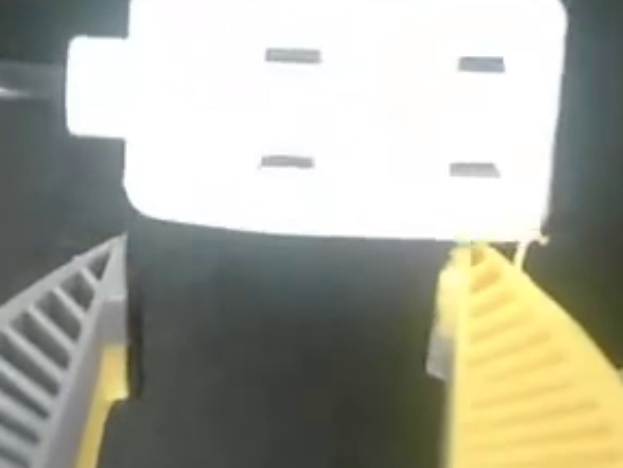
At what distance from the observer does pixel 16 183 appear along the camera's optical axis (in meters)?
0.14

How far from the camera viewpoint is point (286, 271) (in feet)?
0.48

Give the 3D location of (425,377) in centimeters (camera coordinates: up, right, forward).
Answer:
(-2.1, 1.7, 15.4)

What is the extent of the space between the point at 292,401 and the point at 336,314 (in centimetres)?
1.5

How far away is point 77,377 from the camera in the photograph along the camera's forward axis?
102mm

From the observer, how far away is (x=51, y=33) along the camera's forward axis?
0.13 m

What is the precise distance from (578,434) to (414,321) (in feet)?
0.19

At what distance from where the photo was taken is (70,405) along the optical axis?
3.92 inches

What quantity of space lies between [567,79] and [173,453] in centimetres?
8.1

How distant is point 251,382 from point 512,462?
0.07 metres

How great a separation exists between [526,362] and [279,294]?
0.05m

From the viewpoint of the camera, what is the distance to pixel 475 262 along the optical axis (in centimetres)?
12.1

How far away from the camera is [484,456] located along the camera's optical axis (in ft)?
0.30

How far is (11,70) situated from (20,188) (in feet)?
0.06

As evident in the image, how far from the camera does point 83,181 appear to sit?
141 millimetres

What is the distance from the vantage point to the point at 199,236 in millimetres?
145

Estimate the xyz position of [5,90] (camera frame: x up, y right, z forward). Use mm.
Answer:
(20, -43, 134)

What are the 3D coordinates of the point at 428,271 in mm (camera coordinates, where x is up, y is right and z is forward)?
(-5, 17, 149)
